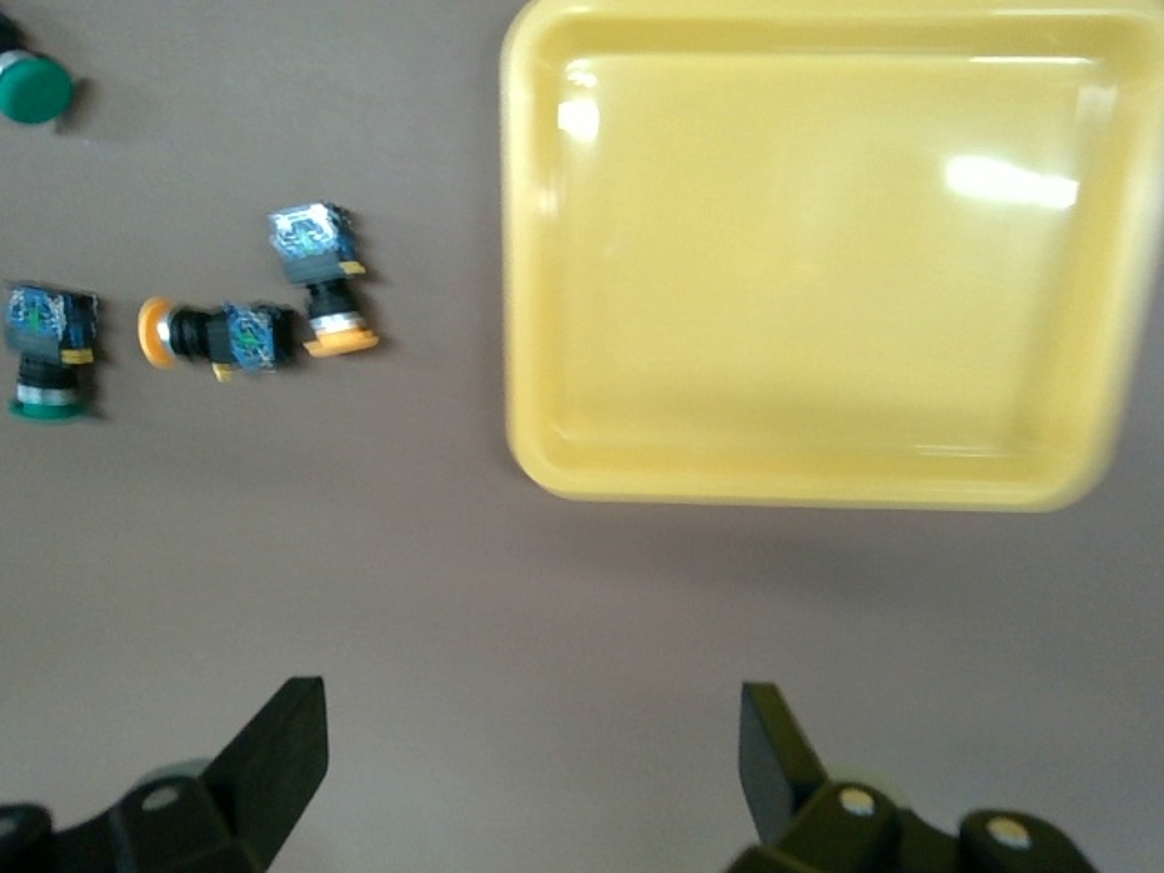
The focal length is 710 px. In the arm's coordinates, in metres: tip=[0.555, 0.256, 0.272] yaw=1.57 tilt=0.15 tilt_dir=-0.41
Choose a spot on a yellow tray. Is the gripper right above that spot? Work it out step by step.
Yellow tray: pixel (830, 244)
Going straight down, the gripper lands at: (591, 424)
Gap right in the image ≈ 0.135 m
Gap up in the image ≈ 0.105 m
Image right, in the arm's axes = (cos(yaw), sin(yaw)) = (cos(1.57), sin(1.57)) = (0.001, 1.000)
Image up, in the arm's axes = (-sin(yaw), cos(yaw)) = (-1.000, 0.001)
Move = gap right * image right + gap up * image up = 0.135 * (0.001, 1.000) + 0.105 * (-1.000, 0.001) = (-0.105, 0.135) m
New position = tip + move = (0.555, 0.256) + (-0.105, 0.135) = (0.450, 0.391) m
Length of the move = sqrt((-0.105)^2 + 0.135^2) = 0.171 m
Lined up (within 0.02 m)? 0.171 >= 0.02, so no
